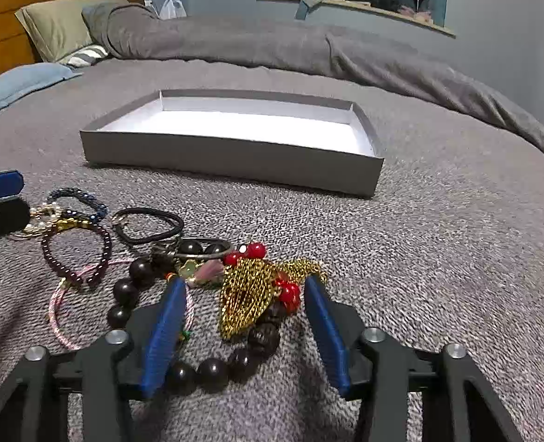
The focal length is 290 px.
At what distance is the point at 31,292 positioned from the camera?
0.418 feet

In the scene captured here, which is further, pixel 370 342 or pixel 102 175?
pixel 102 175

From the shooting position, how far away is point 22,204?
10.4 cm

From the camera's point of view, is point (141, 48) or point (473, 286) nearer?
point (473, 286)

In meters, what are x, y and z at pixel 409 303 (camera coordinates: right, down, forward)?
(0.080, 0.047, 0.147)

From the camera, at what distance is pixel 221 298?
0.428ft

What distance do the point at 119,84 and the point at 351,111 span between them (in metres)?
0.553

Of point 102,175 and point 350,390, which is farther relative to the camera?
point 102,175

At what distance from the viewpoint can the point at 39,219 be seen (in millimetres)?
174

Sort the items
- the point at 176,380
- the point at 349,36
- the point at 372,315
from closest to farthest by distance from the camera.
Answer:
1. the point at 176,380
2. the point at 372,315
3. the point at 349,36

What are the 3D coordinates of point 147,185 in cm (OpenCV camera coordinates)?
(-10.5, -3.0, 22.6)

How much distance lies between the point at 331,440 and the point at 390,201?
19.0cm

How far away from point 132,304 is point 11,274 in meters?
0.106

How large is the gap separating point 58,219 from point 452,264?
0.291 metres

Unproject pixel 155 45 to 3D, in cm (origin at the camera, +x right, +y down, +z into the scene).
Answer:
(-41.8, -65.3, 85.2)

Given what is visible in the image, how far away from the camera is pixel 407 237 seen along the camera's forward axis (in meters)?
0.192

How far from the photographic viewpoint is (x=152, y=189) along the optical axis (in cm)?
22.2

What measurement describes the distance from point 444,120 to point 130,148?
57.7 centimetres

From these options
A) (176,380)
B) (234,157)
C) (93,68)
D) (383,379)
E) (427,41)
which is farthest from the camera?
(427,41)

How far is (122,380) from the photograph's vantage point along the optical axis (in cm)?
5.9

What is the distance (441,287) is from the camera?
0.156m

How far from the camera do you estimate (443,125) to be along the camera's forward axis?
462 mm

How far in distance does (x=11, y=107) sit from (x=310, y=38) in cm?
89.1
